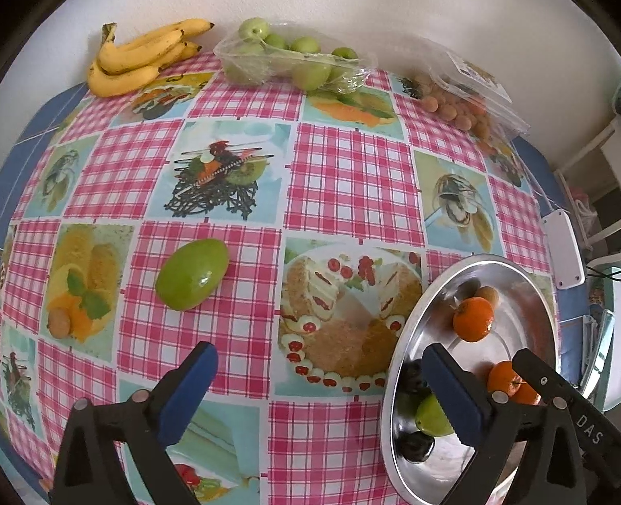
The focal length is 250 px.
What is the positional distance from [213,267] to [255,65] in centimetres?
22.1

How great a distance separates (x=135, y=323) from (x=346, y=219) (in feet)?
0.614

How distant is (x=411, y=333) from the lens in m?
0.139

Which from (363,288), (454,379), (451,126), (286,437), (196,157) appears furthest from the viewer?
(451,126)

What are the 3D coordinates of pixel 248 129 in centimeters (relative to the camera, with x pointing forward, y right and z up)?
(21.8, -6.2, 12.3)

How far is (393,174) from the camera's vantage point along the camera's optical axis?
22.3cm

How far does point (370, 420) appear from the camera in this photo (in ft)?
0.478

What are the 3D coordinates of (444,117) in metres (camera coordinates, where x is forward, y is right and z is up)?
(0.279, 0.190, 0.198)

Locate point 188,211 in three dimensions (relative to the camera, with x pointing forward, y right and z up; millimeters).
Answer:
(182, -99, 35)

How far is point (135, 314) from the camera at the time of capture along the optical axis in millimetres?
148

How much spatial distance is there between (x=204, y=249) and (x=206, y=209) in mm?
53

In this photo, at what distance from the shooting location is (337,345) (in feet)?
0.536

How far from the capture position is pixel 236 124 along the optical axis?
0.718 ft

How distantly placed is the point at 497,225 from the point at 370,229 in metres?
0.173

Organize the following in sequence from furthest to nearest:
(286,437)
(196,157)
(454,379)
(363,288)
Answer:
(196,157) → (363,288) → (286,437) → (454,379)

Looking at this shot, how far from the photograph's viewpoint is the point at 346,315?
0.563 feet

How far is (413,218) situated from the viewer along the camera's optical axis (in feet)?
0.689

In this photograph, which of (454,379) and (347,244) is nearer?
(454,379)

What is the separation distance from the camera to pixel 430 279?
0.627 feet

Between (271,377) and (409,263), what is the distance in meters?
0.138

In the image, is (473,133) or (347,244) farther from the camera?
(473,133)

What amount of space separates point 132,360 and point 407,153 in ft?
1.042
